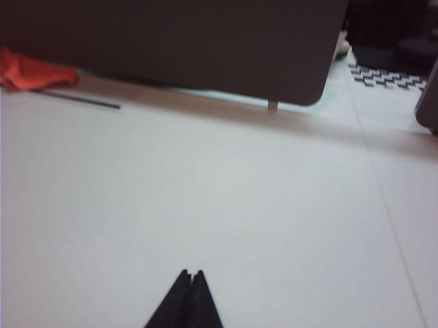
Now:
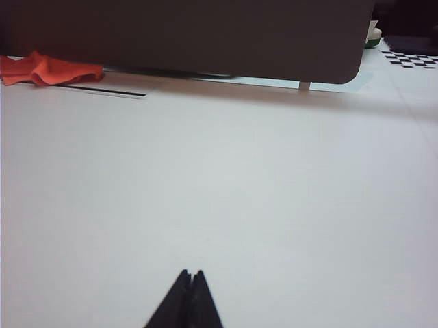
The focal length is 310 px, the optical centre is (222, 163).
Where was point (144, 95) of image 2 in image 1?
[119, 107]
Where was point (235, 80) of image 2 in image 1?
[207, 95]
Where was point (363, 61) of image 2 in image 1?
[329, 79]
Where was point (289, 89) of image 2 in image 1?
[257, 107]
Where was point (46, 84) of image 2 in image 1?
[19, 89]
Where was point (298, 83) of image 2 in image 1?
[266, 101]
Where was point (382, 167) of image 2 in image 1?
[333, 199]
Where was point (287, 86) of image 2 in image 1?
[256, 104]
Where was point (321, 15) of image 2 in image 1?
[292, 44]
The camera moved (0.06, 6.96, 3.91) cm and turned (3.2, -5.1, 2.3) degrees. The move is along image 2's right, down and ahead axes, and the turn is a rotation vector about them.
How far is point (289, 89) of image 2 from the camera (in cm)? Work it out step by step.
Match in image 1: (257, 107)
Lens distortion: small
Corrected for the turn = (257, 107) rotated by (-3.2, 5.1, -2.3) degrees = (283, 122)
Shift in y = 122 - 89 = 33 px
Pixels from centre = 122 - 163 = -41 px
Depth = (focal length · move down - pixels from centre · move ahead) / shift = (310 · 6.96 - (-41) · 3.91) / 33 = (2157.6 - (-160.31)) / 33 = 2317.91 / 33 = 70.2 cm
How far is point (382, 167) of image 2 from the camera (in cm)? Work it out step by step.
Match in image 1: (333, 199)
Lens distortion: small
Corrected for the turn = (333, 199) rotated by (-3.2, 5.1, -2.3) degrees = (368, 213)
Shift in y = 213 - 167 = 46 px
Pixels from centre = 213 - 163 = 50 px
Depth = (focal length · move down - pixels from centre · move ahead) / shift = (310 · 6.96 - 50 · 3.91) / 46 = (2157.6 - 195.5) / 46 = 1962.1 / 46 = 42.7 cm
